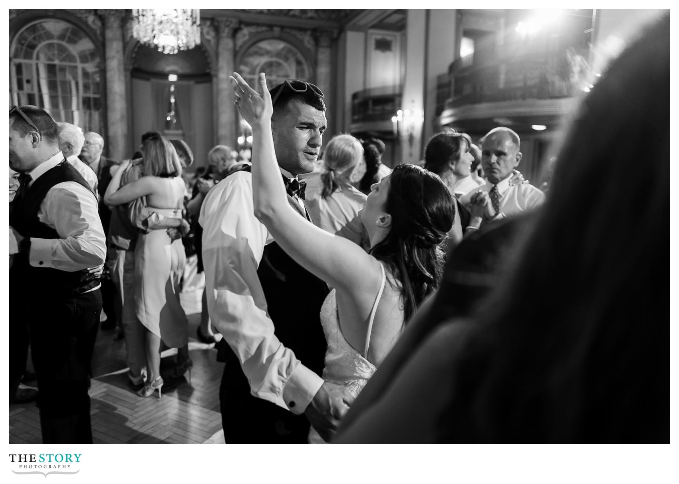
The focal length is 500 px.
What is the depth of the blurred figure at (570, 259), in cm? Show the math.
Edges: (667, 10), (667, 443)
True size ~ 35.9 cm
Size in the image = 443 - 10 = 433 px
Depth = focal length * true size / size in the image = 500 * 35.9 / 433 = 41.5 cm
